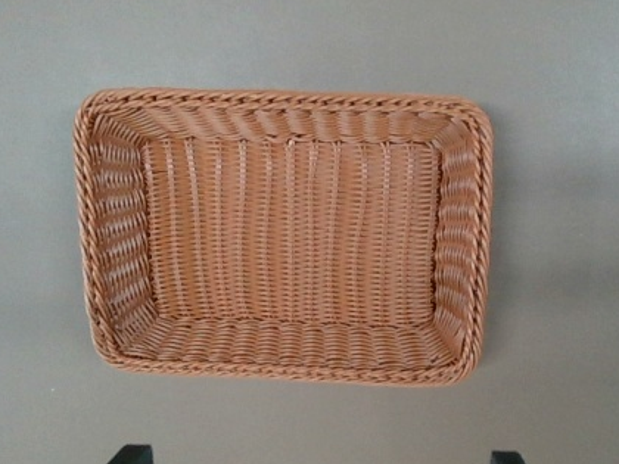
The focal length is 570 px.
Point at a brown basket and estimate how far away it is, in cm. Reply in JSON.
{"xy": [296, 236], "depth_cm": 53.9}
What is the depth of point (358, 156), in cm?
52.0
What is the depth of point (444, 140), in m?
0.500
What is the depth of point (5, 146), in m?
0.534
